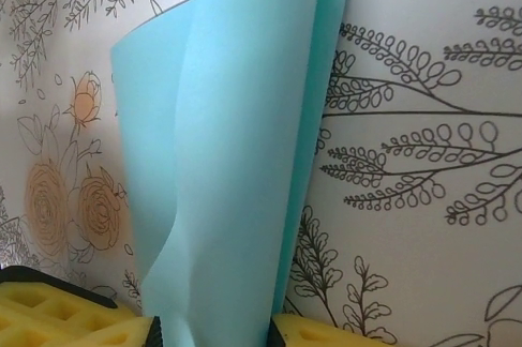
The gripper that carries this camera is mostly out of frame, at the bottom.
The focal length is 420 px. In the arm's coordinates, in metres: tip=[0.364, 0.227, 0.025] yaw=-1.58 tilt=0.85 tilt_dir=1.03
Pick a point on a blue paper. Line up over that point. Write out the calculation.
Blue paper: pixel (213, 89)
Spot straight below the gripper: (214, 334)
Offset right in the picture ≈ 0.003 m
Offset up in the picture ≈ 0.053 m
Picture right, in the arm's axes = (cos(yaw), sin(yaw)) = (cos(-1.58), sin(-1.58)) = (-0.009, -1.000)
Picture up, in the arm's axes = (-sin(yaw), cos(yaw)) = (1.000, -0.009)
Move = offset right × picture right + offset up × picture up = 0.003 × (-0.009, -1.000) + 0.053 × (1.000, -0.009) = (0.053, -0.003) m
Target = tip + move = (0.364, 0.227) + (0.053, -0.003) = (0.417, 0.224) m
Distance to move = √(0.053² + (-0.003)²) = 0.053 m
Lined up before moving (within 0.02 m)? 0.053 ≥ 0.02, so no
